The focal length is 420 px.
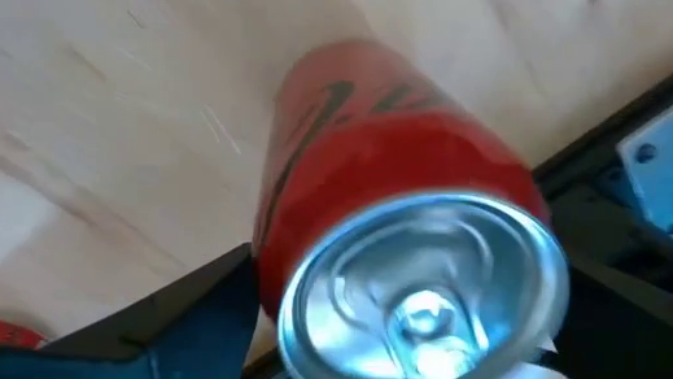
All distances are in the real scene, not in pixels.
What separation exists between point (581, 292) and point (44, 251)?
0.23 meters

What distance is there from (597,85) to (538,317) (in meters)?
0.15

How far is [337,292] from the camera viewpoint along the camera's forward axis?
0.08m

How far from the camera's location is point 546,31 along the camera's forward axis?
176 mm

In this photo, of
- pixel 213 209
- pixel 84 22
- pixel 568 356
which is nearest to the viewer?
pixel 568 356

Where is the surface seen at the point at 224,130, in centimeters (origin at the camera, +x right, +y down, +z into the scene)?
(-4.8, -2.6, 18.6)

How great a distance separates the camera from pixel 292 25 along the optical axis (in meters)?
0.17

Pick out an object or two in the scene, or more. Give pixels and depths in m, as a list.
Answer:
- red can [379,151]: 0.074 m

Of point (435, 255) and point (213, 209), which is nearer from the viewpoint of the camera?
point (435, 255)

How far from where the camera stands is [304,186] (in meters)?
0.08

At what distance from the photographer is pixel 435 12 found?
0.17 m

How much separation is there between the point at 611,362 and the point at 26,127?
0.706 feet

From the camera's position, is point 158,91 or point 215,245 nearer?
point 158,91

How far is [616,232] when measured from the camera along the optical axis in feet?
0.50

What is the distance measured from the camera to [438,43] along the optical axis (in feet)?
0.57

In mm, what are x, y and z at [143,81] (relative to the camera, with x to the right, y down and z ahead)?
(-77, -44, 174)

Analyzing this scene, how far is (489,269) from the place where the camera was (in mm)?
78

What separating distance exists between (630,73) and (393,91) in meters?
0.16
